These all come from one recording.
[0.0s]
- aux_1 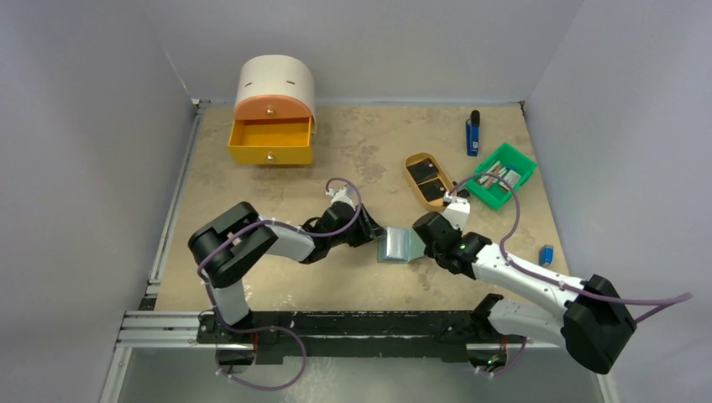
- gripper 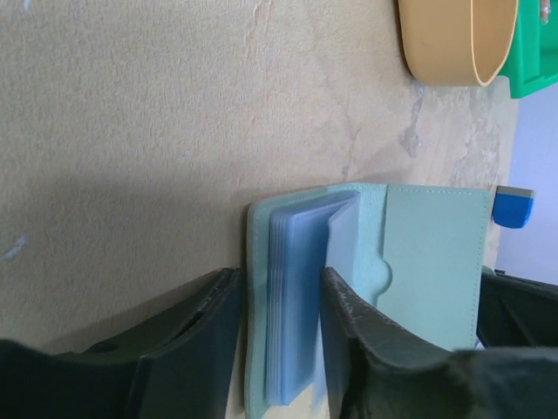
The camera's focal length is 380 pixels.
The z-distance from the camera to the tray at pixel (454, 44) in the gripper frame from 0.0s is 19.8cm.
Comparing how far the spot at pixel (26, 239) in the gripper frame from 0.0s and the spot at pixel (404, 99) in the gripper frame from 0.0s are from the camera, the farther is the spot at pixel (404, 99) in the gripper frame from 0.0s.
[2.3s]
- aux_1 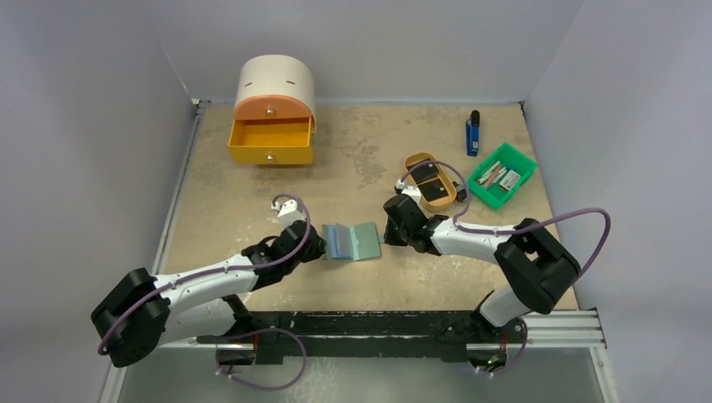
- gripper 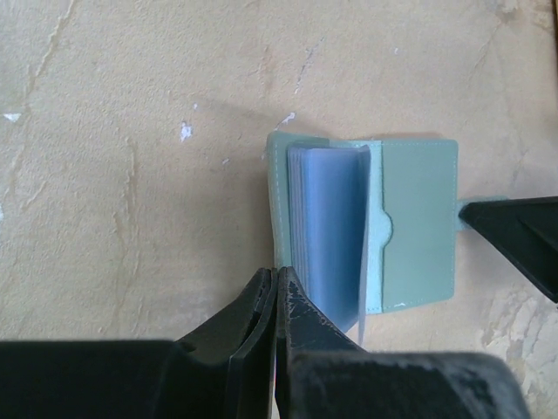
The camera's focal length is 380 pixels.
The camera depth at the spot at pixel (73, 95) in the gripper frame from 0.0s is 10.1cm.
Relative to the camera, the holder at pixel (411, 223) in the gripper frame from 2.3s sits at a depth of 22.6cm.
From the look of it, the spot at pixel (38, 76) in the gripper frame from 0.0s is 9.5cm from the camera.
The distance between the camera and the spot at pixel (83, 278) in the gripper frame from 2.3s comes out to 15.9cm.
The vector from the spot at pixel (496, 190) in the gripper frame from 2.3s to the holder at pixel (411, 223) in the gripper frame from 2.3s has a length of 10.4cm.
